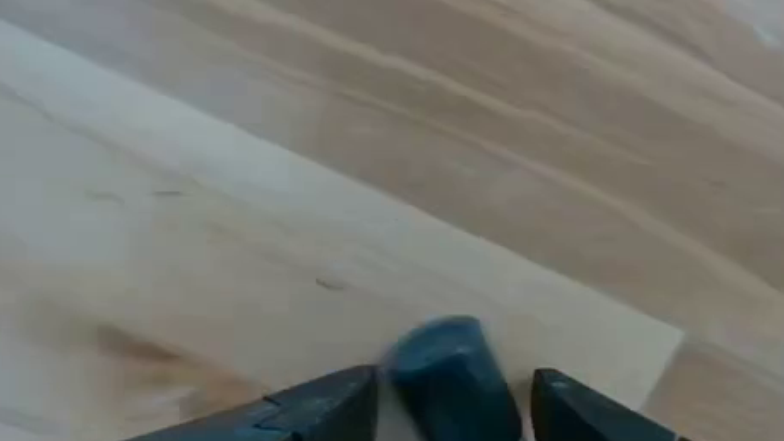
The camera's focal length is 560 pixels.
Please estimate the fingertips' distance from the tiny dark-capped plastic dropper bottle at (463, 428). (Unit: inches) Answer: 0.3 in
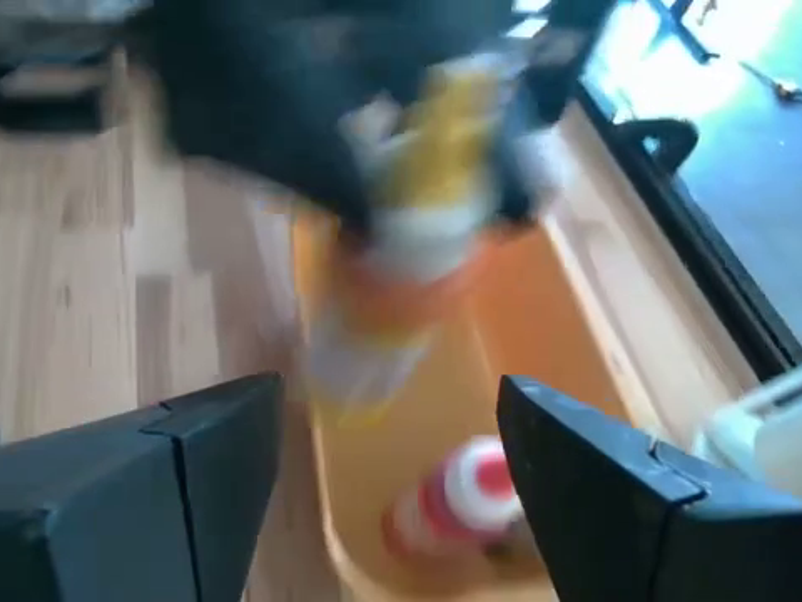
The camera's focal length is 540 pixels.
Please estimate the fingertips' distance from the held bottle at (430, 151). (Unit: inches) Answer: 1.9 in
